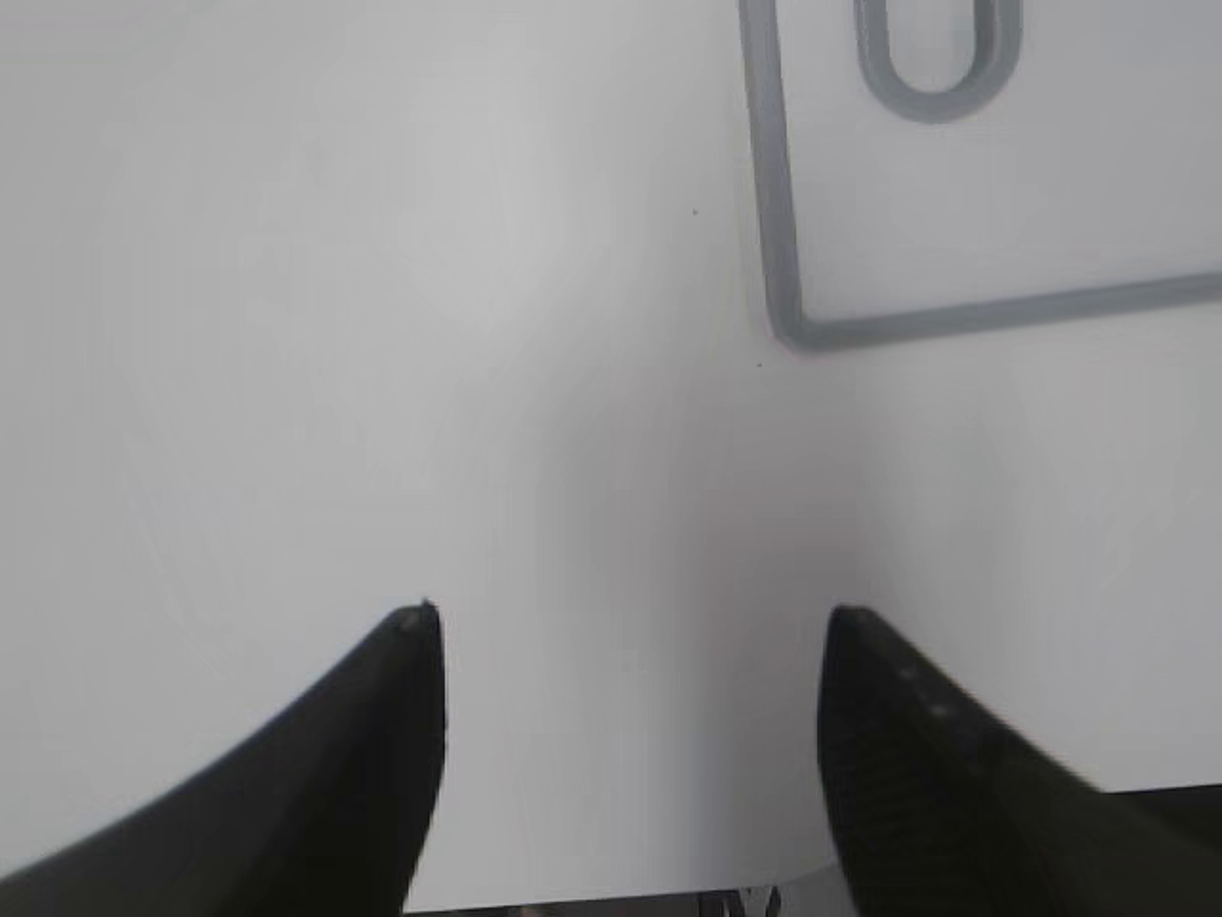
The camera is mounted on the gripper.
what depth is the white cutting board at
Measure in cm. 24.5 cm.
